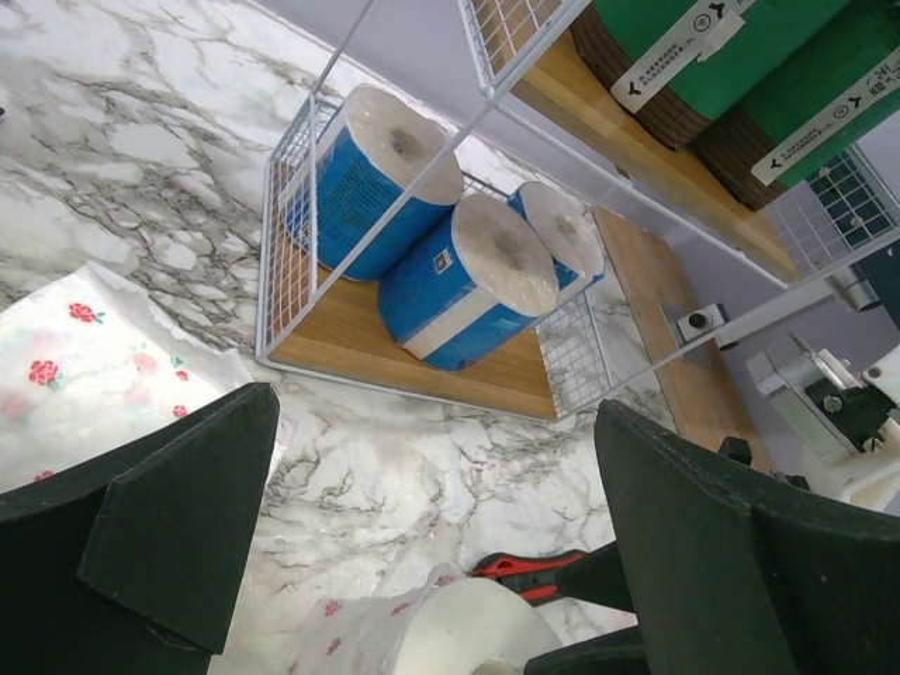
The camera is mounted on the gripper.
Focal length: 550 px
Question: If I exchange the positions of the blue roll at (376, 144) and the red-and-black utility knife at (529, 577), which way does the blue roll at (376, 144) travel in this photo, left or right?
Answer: right

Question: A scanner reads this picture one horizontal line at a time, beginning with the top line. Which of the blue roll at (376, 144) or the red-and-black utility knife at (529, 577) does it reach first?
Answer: the blue roll

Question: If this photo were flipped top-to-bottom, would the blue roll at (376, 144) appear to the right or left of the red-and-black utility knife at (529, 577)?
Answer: left

